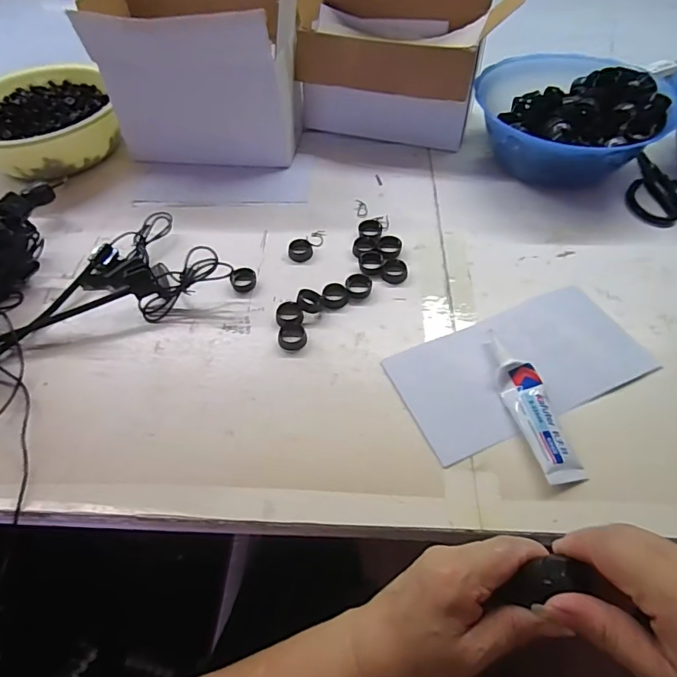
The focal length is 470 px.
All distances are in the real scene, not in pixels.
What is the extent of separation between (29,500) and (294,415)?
22.6 centimetres

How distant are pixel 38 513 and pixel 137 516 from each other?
0.084 meters

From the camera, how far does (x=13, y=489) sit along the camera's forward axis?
0.388m

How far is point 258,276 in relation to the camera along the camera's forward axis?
0.534 meters

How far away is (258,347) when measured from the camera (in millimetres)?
476

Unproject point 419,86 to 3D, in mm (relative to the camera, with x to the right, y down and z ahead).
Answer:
(103, -318, 585)

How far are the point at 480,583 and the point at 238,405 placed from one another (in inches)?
10.06

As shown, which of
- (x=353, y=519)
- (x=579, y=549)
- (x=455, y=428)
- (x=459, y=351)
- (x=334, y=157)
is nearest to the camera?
(x=579, y=549)

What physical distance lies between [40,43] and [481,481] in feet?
5.004

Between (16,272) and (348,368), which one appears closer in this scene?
(348,368)

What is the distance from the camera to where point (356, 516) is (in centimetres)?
37.5

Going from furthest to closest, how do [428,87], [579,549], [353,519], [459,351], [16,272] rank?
[428,87], [16,272], [459,351], [353,519], [579,549]

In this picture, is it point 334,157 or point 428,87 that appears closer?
point 428,87

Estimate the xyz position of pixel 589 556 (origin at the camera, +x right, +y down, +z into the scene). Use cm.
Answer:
(12.3, 10.7, 23.7)

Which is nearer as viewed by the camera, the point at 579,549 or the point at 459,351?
the point at 579,549

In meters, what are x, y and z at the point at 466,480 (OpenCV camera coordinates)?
(0.104, 0.115, 0.387)

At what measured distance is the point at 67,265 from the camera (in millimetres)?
549

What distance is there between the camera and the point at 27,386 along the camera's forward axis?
1.452 ft

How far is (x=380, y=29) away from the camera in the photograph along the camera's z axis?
2.235 feet

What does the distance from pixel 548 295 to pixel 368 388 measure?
8.77 inches

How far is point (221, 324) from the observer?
1.636 ft

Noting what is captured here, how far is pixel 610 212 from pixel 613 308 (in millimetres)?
161

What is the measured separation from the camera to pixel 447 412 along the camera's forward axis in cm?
42.5
